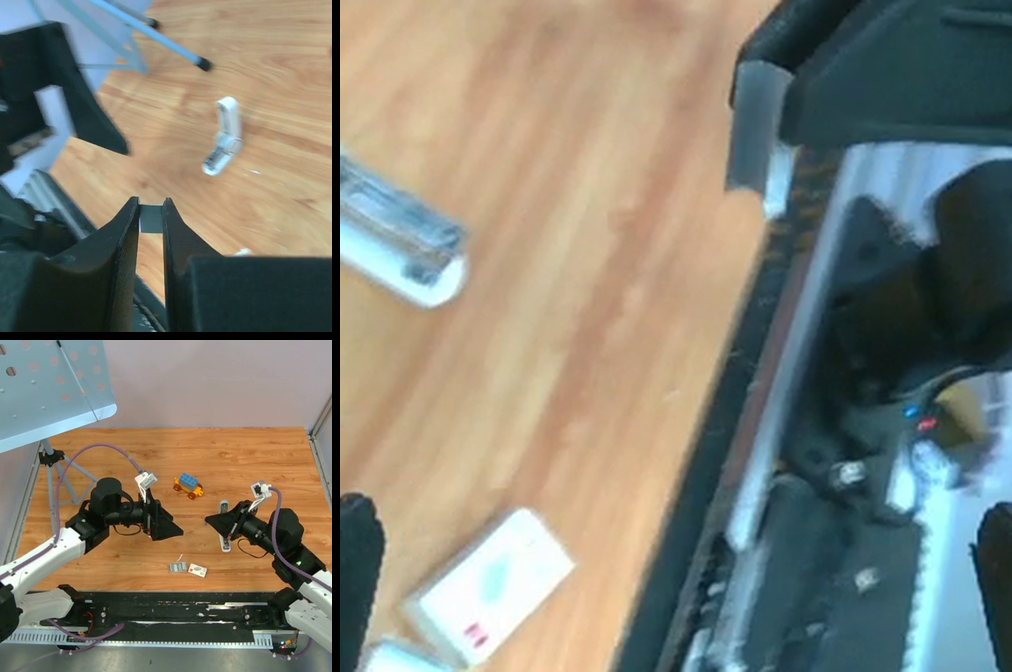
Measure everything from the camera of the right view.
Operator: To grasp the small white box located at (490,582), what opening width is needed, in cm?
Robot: Close to 3.3 cm.
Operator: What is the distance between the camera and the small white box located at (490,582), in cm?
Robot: Somewhere near 35.5 cm.
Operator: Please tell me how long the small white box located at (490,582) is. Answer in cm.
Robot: 5.9 cm, roughly.
